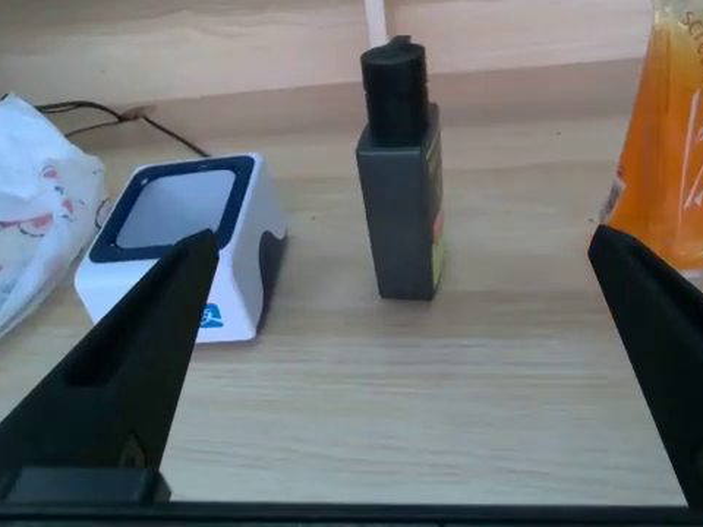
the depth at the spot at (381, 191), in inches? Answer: It's roughly 9.6 inches from the lens.
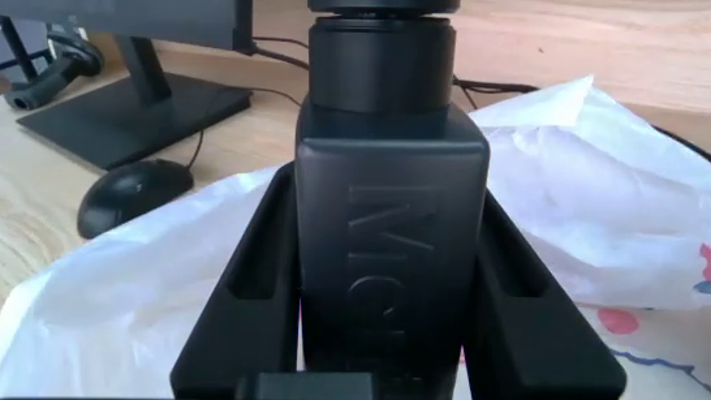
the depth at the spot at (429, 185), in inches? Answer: It's roughly 2.9 inches from the lens.
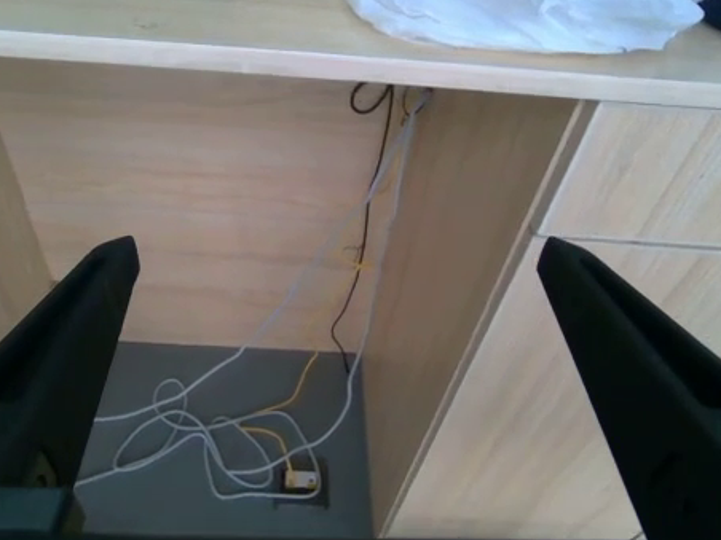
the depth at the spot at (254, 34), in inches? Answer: It's roughly 16.1 inches from the lens.
